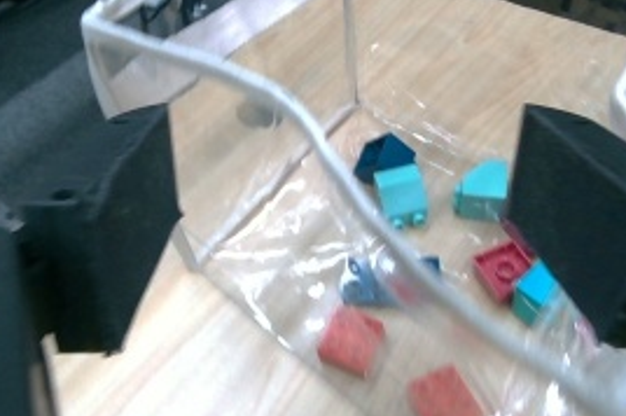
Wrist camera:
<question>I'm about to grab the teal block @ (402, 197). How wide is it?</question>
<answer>About 3 centimeters.</answer>
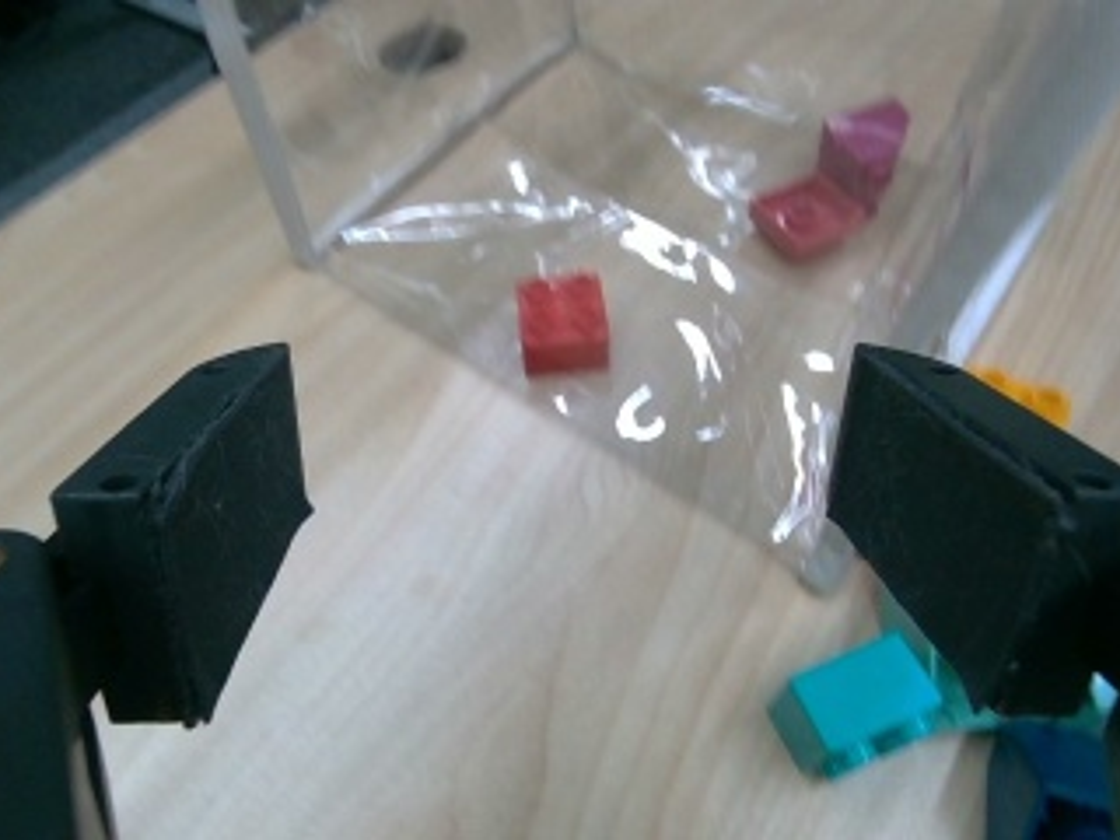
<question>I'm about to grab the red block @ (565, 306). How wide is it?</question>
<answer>About 3 centimeters.</answer>
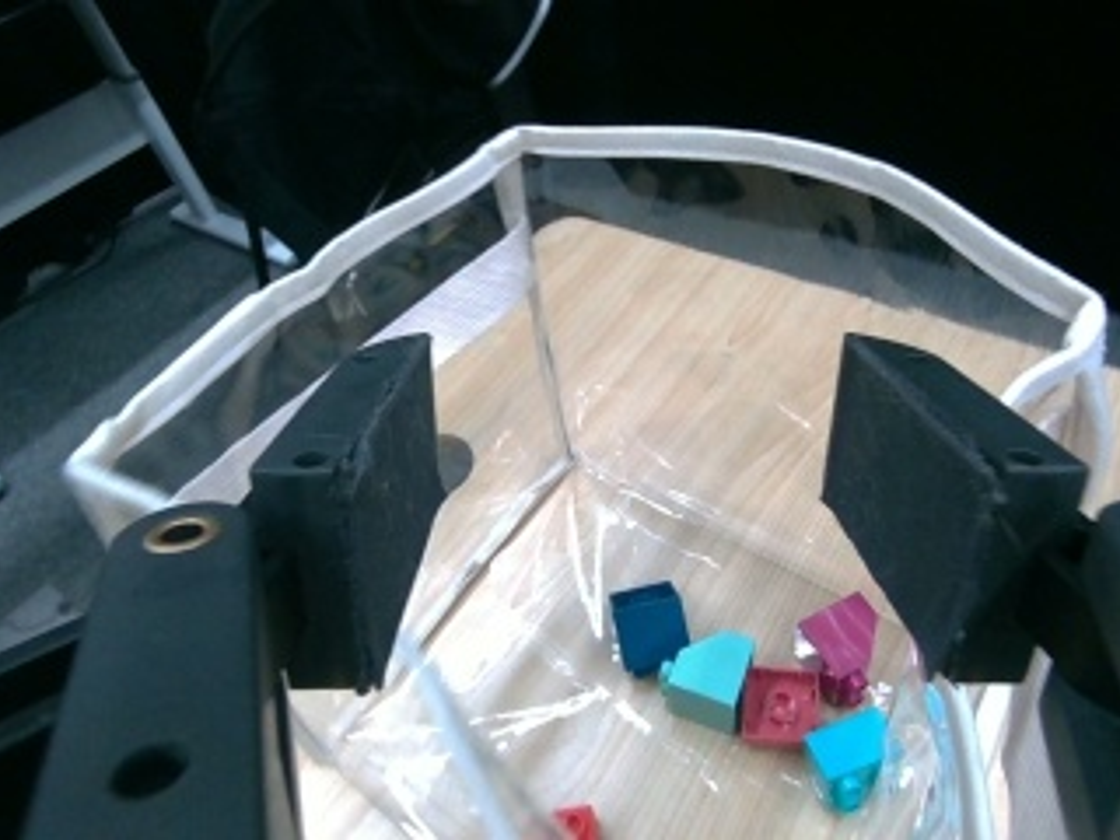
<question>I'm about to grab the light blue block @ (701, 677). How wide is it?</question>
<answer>About 3 centimeters.</answer>
